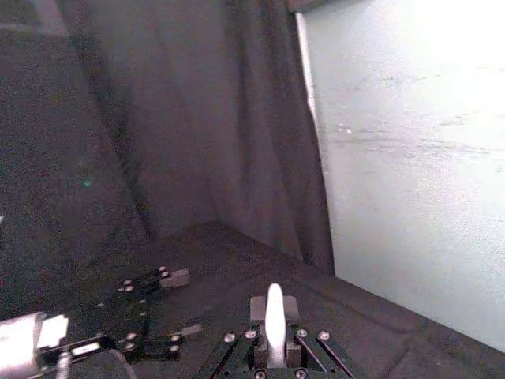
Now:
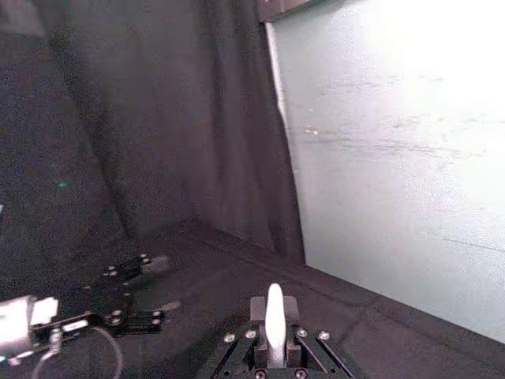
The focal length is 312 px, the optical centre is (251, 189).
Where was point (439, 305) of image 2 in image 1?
[490, 327]
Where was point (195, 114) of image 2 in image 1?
[220, 113]
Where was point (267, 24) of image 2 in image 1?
[298, 14]
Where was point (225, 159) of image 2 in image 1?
[251, 160]
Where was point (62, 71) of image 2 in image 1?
[86, 70]
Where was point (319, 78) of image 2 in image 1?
[354, 72]
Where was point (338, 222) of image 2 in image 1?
[372, 228]
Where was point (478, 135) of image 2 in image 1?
out of view
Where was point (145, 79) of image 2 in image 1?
[169, 76]
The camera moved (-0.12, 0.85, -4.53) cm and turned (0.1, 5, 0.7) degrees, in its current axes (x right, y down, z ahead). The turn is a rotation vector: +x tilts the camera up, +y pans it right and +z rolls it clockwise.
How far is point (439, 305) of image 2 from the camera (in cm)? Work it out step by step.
In image 1: (490, 327)
Lens distortion: small
Without the rotation = (490, 327) rotated by (-0.1, -5, -0.7) degrees = (451, 317)
Parallax in x = 451 − 439 = 12 px
Pixels from centre = 451 − 251 = 200 px
Depth = (focal length × move right − pixels from centre × move ahead) ÷ parallax = (312 × (-0.12) − 200 × (-4.53)) ÷ 12 = (-37.44 − (-906)) ÷ 12 = 868.56 ÷ 12 = 72.4 cm
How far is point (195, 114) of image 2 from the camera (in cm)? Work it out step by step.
In image 1: (220, 113)
Lens distortion: small
Without the rotation = (220, 113) rotated by (-0.1, -5, -0.7) degrees = (191, 113)
Parallax in x = 191 − 195 = -4 px, too small to triangulate
Depth by eye ≈ 82.1 cm
